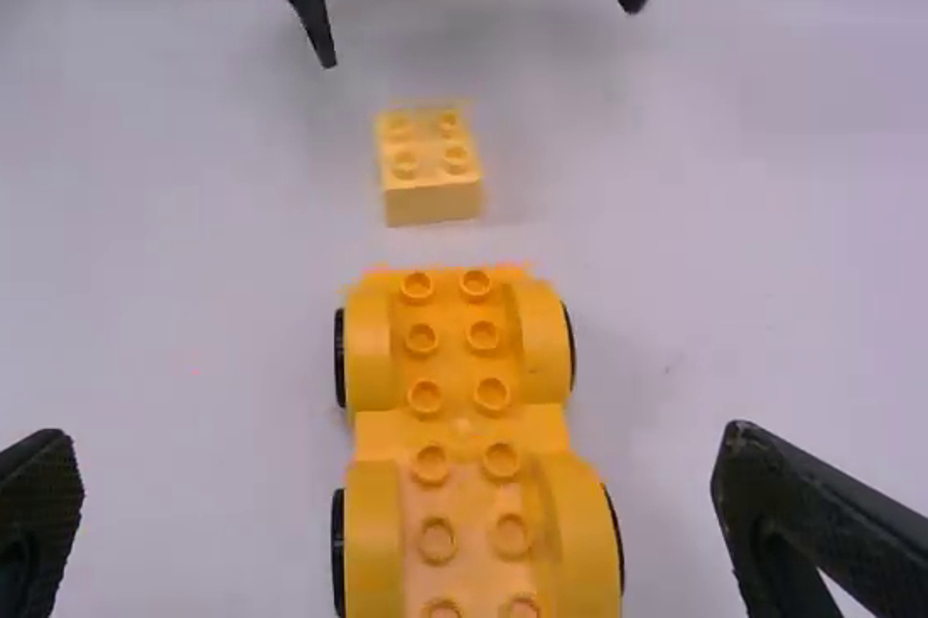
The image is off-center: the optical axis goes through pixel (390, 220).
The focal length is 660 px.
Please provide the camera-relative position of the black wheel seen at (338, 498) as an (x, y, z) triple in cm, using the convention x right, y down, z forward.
[-1.1, 6.1, 14.5]
